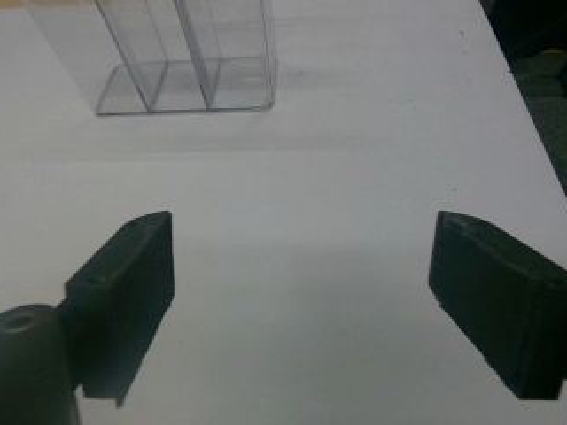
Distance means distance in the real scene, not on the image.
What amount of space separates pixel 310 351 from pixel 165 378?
0.210ft

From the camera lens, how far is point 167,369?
6.54 inches

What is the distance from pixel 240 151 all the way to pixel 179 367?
127 millimetres

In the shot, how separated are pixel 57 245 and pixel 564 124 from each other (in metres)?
1.188

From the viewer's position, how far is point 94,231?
0.687 ft

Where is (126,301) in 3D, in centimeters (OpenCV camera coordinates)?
(-2.9, 1.7, 7.0)

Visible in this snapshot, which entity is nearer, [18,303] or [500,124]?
[18,303]

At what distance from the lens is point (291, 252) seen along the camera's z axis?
195mm

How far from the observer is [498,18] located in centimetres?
104.0

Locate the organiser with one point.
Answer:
(185, 61)

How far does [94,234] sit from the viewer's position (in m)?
0.208

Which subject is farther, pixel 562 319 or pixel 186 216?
pixel 186 216

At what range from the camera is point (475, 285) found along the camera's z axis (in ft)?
0.278

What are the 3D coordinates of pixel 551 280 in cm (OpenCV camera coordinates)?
(4.7, 1.2, 6.9)

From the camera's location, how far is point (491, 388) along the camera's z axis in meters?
0.155

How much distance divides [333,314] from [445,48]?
0.691 feet

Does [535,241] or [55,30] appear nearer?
[535,241]

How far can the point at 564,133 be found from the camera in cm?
99.3
